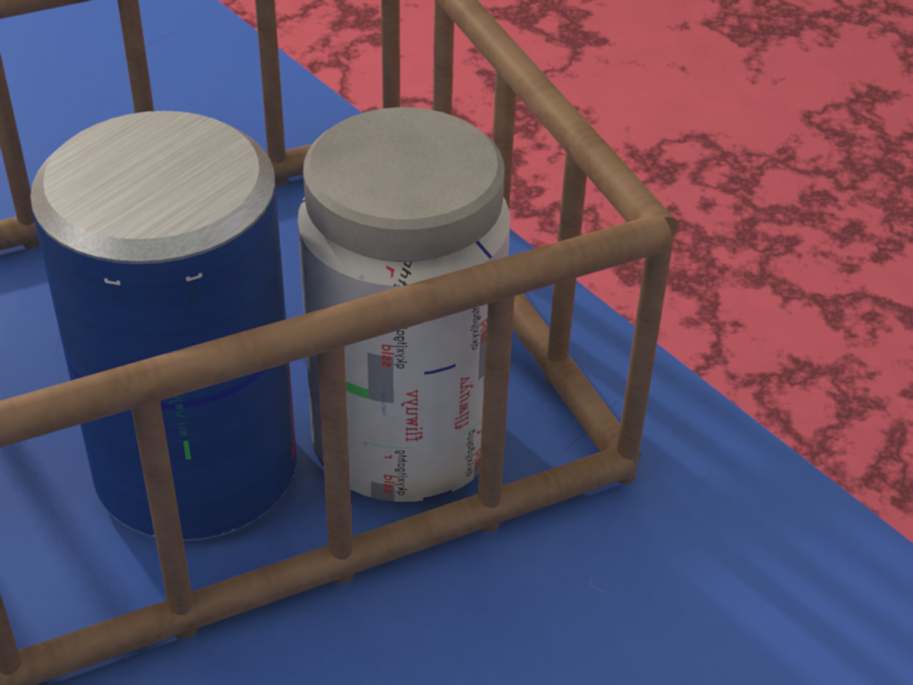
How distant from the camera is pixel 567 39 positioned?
2.148 metres

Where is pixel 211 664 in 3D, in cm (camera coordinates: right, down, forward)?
(-7.2, 9.4, 42.7)

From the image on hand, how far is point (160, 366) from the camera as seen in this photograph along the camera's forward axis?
1.187 ft

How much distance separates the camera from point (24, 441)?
48.9 cm

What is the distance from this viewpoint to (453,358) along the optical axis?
0.428m

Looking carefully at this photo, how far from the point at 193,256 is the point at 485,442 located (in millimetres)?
110

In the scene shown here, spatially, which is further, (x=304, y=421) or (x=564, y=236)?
(x=304, y=421)

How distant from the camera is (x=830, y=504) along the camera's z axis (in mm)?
477

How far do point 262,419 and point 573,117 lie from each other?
13.1 centimetres

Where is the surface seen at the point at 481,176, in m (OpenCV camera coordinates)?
(0.007, -0.046, 0.407)

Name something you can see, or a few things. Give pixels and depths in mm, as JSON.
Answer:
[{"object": "jar", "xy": [390, 235], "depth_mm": 394}]

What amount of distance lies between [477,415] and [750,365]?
1.244 m

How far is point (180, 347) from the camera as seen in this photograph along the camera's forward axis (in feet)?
1.309

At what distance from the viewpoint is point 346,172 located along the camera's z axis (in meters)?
0.407

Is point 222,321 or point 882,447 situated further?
point 882,447

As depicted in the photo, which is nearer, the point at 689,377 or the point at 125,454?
the point at 125,454

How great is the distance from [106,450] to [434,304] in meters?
0.119

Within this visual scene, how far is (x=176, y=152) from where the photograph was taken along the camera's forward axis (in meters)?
0.404
